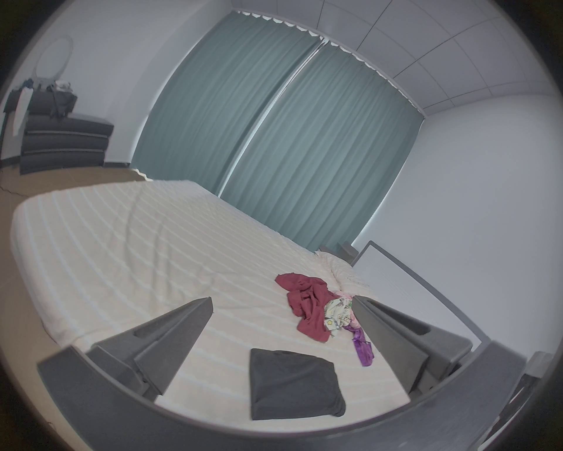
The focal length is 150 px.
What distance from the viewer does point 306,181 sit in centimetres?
169.9

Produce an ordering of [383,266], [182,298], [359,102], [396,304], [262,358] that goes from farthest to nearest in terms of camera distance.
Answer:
[359,102] → [383,266] → [396,304] → [182,298] → [262,358]

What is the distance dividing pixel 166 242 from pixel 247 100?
173.2cm

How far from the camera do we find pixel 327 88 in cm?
136.9

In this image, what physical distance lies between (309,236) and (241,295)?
4.770ft

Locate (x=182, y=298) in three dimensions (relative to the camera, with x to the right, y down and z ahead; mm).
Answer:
(-299, 219, 383)

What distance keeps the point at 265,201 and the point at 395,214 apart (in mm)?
1482

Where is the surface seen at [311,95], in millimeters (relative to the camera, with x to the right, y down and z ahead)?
(348, -1492, 1403)

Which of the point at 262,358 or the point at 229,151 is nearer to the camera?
the point at 262,358

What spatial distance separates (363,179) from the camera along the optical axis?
1.686m

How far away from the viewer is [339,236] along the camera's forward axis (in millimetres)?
1913

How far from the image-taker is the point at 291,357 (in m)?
0.377

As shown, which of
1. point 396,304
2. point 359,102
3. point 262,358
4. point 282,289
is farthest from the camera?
point 359,102

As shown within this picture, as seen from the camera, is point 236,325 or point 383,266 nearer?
point 236,325

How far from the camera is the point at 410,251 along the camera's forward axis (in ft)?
3.443

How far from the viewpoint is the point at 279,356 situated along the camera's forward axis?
14.46 inches

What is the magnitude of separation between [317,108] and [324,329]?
6.556 ft

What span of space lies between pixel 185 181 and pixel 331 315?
61.23 inches

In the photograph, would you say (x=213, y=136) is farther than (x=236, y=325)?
Yes

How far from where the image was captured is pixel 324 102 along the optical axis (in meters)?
1.425

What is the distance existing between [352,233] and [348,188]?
60.4 cm

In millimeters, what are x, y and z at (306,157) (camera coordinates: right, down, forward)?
(285, -768, 1618)

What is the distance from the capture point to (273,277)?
0.781m
